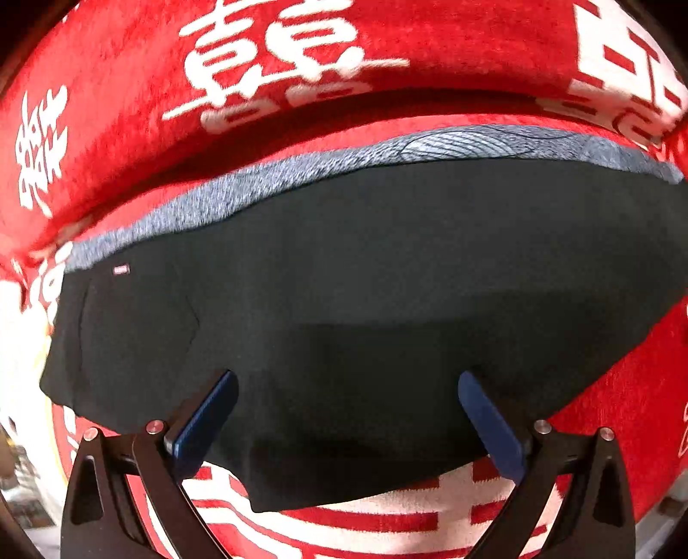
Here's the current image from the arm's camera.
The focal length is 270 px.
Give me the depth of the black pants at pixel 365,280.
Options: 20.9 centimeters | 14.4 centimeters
14.4 centimeters
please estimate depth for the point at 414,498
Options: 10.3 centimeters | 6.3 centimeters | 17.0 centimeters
10.3 centimeters
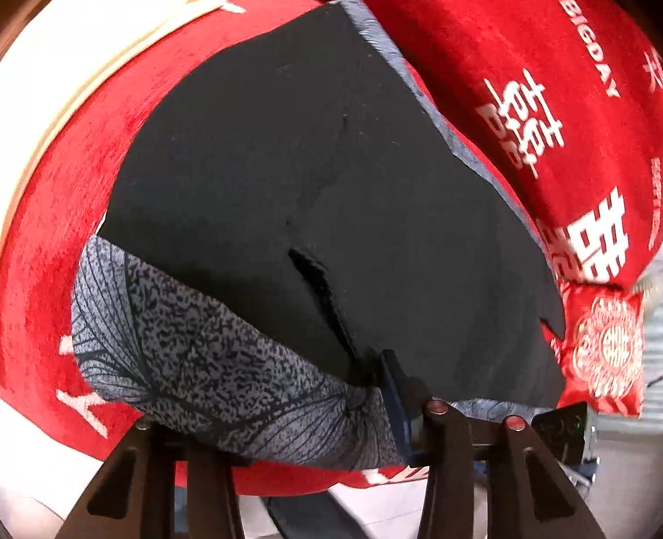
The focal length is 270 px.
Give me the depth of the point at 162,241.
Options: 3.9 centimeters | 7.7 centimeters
7.7 centimeters
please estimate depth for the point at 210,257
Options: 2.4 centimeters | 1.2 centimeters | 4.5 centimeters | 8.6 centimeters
8.6 centimeters
